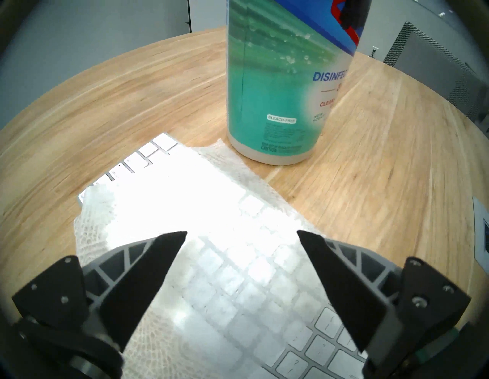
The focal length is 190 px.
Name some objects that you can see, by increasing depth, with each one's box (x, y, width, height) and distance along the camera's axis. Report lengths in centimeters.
- disinfecting wipes canister: [227, 0, 144, 165]; 11.3 cm
- white keyboard: [78, 133, 107, 72]; 18.9 cm

